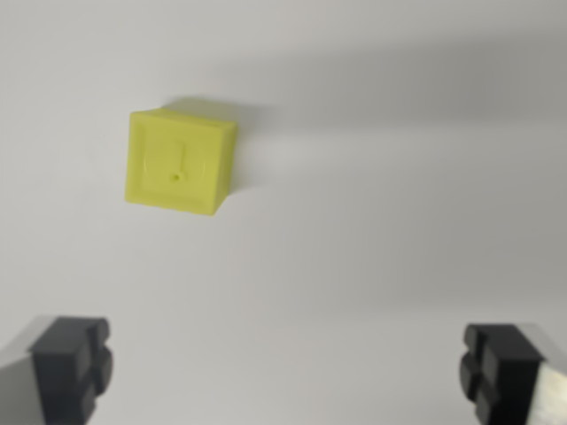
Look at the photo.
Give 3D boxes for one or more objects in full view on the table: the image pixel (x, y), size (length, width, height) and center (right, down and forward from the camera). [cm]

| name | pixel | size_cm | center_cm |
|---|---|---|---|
| yellow cube block | [177, 160] | [5.8, 5.6, 5.1] | [-6.3, -3.6, 29.5] |

